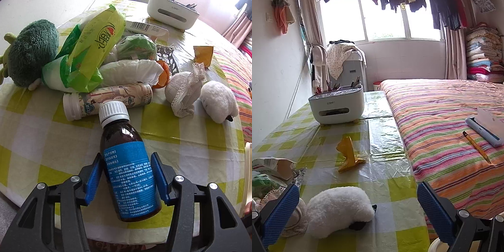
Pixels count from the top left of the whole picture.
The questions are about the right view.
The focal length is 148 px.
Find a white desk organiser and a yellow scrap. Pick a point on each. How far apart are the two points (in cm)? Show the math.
White desk organiser: pixel (336, 105), depth ≈ 50.2 cm
Yellow scrap: pixel (348, 156), depth ≈ 31.7 cm
Gap across the image ≈ 16.6 cm
Depth gap = 50.2 - 31.7 = 18.5 cm
Total distance = √(gap across the image² + depth gap²) = √(16.6² + 18.5²) = 24.9 cm
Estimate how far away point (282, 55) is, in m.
0.993
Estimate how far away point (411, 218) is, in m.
0.194
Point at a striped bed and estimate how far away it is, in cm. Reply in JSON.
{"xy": [466, 122], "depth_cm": 38.5}
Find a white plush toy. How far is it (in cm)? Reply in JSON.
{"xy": [339, 210], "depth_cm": 18.2}
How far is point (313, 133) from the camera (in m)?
0.533
